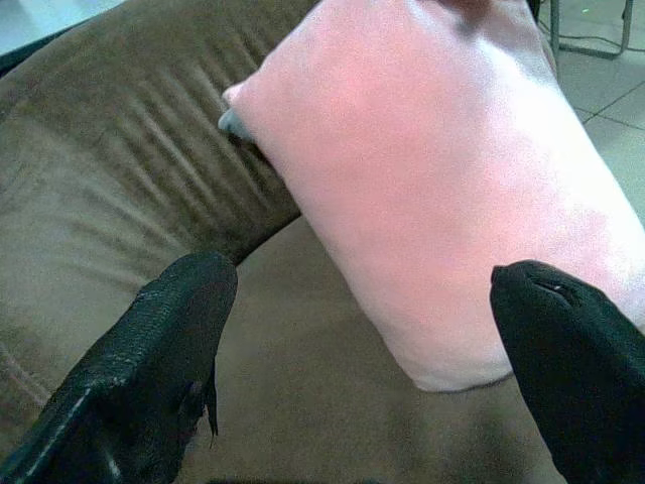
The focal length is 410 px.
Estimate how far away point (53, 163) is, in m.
0.525
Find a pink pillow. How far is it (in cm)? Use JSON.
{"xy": [410, 191], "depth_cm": 35.6}
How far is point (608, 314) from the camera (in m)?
0.072
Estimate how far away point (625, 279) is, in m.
0.337
